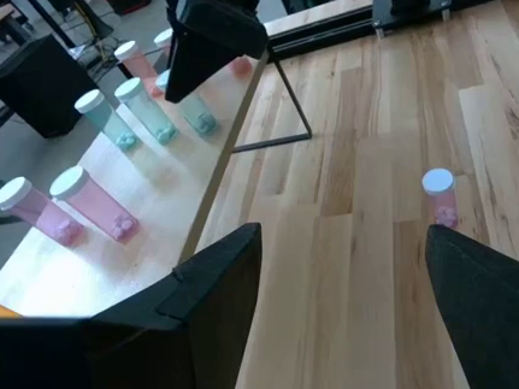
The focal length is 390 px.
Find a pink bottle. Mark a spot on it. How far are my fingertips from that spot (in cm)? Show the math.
Where the fingertips would meet: pixel (351, 243), depth ≈ 11.0 cm
Pink bottle: pixel (76, 189), depth ≈ 27.4 cm
Ahead = object depth - fingertip depth = 27.4 - 11.0 = 16.4 cm
Right of the fingertips ≈ -18.0 cm
Down from the fingertips ≈ -0.9 cm
Distance = √(ahead² + right² + down²) = √(16.4² + (-18.0)² + (-0.9)²) = 24.4 cm
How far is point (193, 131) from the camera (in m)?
0.376
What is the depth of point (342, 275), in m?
0.387
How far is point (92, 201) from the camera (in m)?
0.284
